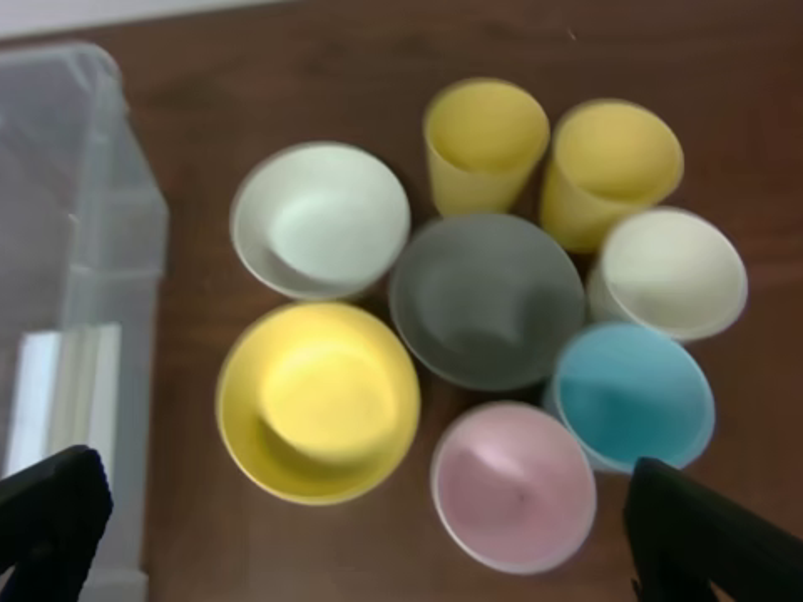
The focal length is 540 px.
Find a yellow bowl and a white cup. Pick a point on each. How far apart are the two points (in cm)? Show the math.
Yellow bowl: at (317, 382), depth ≈ 36.7 cm
White cup: at (320, 226), depth ≈ 41.5 cm
Offset across the image ≈ 11.1 cm
Depth offset = 41.5 − 36.7 = 4.8 cm
Total distance = √(offset across the image² + depth offset²) = √(11.1² + 4.8²) = 12.1 cm
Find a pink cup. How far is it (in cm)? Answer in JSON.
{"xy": [509, 474], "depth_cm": 33.6}
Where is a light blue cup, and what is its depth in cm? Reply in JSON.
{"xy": [628, 393], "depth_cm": 33.6}
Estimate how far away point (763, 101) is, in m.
0.441
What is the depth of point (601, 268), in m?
0.306
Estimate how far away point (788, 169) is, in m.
0.413
